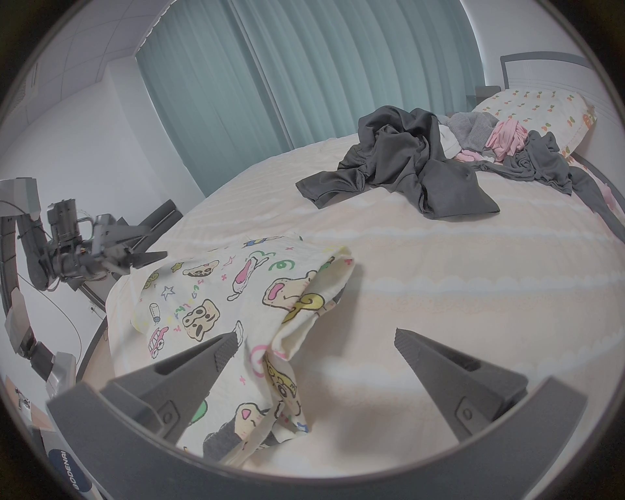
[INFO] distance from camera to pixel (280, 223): 291 millimetres
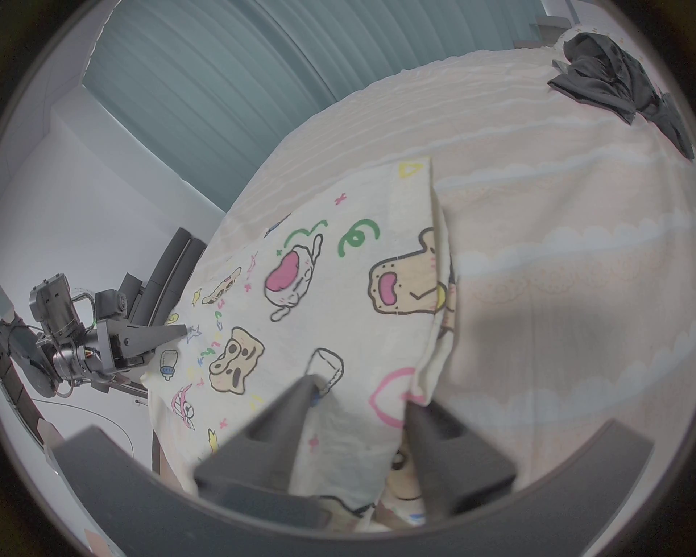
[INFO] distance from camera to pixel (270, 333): 136 millimetres
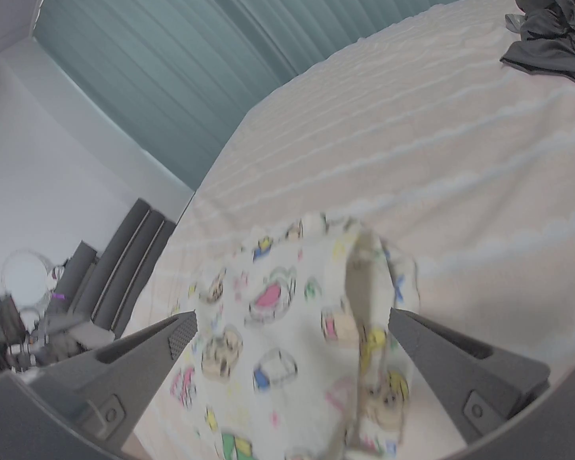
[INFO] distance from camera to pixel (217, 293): 223 millimetres
